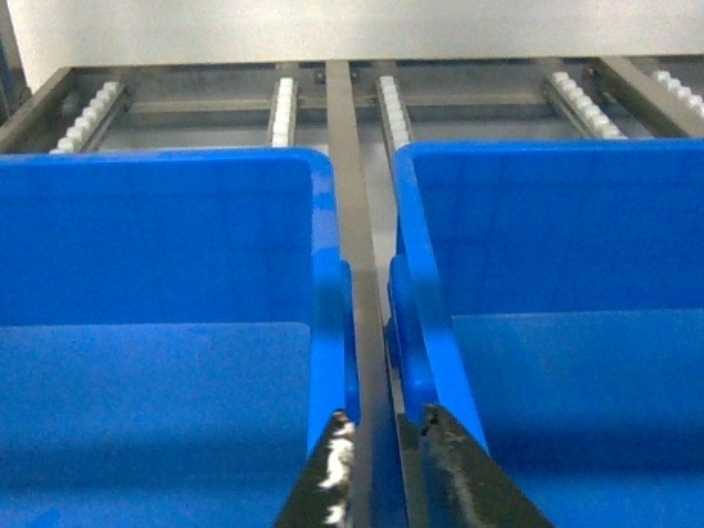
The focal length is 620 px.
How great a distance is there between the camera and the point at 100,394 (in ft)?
1.503

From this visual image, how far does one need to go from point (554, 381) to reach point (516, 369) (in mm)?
30

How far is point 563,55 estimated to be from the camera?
106.7 centimetres

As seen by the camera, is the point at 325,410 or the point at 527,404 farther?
the point at 527,404

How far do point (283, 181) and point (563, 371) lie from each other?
26.0 cm

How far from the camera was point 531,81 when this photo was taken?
1070 mm

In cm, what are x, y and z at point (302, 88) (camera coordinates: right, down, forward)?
(-8.2, -29.1, 103.9)

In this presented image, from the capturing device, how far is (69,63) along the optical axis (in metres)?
1.027

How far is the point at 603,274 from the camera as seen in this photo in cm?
50.9

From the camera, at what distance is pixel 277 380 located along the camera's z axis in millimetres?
466

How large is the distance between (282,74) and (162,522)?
815 millimetres

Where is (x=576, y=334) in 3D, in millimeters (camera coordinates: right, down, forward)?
(185, 59, 513)

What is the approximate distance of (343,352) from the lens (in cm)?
28.0

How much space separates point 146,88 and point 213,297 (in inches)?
26.36

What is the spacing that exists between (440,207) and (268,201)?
125 mm

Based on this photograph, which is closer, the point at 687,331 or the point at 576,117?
the point at 687,331

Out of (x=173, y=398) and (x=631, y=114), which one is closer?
(x=173, y=398)

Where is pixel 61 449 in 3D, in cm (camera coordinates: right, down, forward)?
(-20.3, 13.0, 42.3)

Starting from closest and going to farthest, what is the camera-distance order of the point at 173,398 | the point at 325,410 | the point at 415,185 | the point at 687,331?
1. the point at 325,410
2. the point at 415,185
3. the point at 173,398
4. the point at 687,331

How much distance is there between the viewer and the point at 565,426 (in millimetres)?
447

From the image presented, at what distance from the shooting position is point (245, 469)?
412 millimetres

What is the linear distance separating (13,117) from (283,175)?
62.0cm

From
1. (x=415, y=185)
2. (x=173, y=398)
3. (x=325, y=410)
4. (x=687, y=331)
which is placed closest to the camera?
(x=325, y=410)
